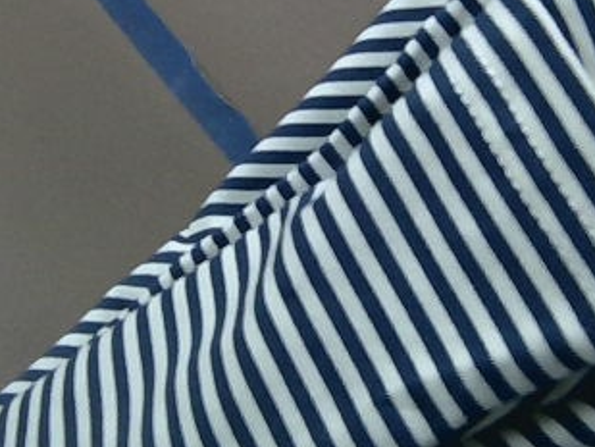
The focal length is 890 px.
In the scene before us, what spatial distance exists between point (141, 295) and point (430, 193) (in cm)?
7.9

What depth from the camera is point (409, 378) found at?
0.166 metres

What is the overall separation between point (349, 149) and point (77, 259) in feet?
0.263

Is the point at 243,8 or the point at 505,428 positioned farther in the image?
the point at 243,8

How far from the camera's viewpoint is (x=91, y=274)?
8.96 inches

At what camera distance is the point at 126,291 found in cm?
21.6

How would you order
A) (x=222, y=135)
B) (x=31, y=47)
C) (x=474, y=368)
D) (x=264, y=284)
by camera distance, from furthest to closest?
(x=31, y=47)
(x=222, y=135)
(x=264, y=284)
(x=474, y=368)

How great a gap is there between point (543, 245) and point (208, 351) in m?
0.072

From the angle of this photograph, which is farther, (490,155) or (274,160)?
(274,160)

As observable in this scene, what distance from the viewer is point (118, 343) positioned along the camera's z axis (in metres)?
0.203

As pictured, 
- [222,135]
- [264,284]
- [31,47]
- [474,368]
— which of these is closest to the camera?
[474,368]

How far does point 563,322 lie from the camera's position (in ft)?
0.521

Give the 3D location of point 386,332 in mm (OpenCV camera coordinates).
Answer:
(17, 21, 170)

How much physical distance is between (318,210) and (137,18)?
0.082 m

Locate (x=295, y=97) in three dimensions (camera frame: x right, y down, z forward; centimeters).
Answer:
(0.0, -3.0, 21.0)

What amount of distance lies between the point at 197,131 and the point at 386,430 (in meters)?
0.091

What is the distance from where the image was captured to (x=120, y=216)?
0.741ft

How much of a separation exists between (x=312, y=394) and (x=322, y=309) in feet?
0.054

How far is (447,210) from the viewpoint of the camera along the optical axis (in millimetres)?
169

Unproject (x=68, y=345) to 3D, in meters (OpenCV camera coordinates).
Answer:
(-0.057, 0.030, 0.222)

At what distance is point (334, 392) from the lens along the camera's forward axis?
17.2 cm

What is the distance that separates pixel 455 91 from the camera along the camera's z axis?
0.170m

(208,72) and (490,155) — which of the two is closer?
(490,155)
